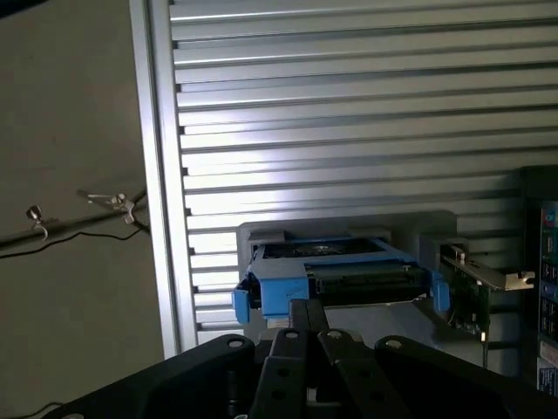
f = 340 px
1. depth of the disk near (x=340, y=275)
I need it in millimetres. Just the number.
195
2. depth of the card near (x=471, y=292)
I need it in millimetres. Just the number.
281
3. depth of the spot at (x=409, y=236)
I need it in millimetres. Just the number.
340
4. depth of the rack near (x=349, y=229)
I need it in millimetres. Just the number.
329
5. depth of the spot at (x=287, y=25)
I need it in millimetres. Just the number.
325
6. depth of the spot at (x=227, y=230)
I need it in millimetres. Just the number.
346
